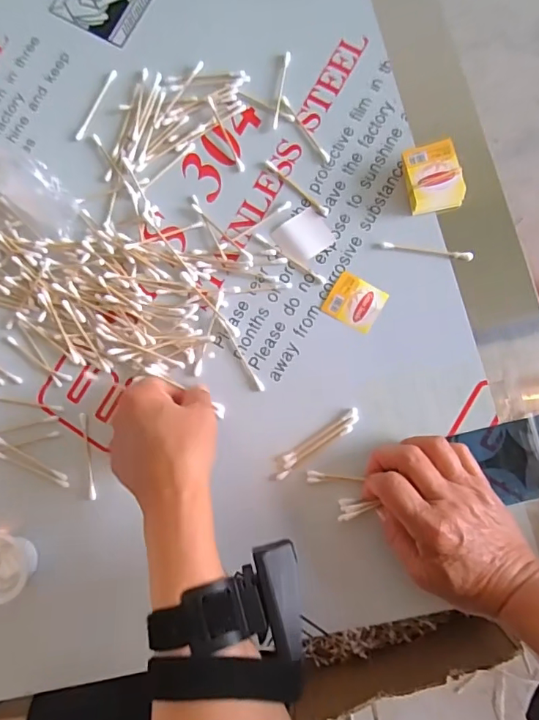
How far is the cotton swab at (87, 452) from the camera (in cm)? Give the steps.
Opposite edges: (83, 413), (92, 501)
Physical size ≈ 7.6 cm
Size in pixels = √((92 - 83)² + (501 - 413)²) = 88 px
Focal length ≈ 480 px
Depth = focal length · physical size / size in pixels = 480 · 7.6 / 88 = 41.5 cm
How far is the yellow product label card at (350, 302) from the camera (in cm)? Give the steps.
Opposite edges: (330, 289), (378, 316)
Physical size ≈ 4.6 cm
Size in pixels = √((378 - 330)² + (316 - 289)²) = 55 px
Depth = focal length · physical size / size in pixels = 480 · 4.6 / 55 = 40.1 cm
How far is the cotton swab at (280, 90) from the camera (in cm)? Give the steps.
Opposite edges: (287, 51), (272, 128)
Physical size ≈ 7.0 cm
Size in pixels = √((287 - 272)² + (128 - 51)²) = 78 px
Depth = focal length · physical size / size in pixels = 480 · 7.0 / 78 = 43.1 cm
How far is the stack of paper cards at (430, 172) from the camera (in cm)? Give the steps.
Opposite edges: (426, 144), (441, 211)
Physical size ≈ 5.6 cm
Size in pixels = √((441 - 426)² + (211 - 144)²) = 69 px
Depth = focal length · physical size / size in pixels = 480 · 5.6 / 69 = 39.0 cm
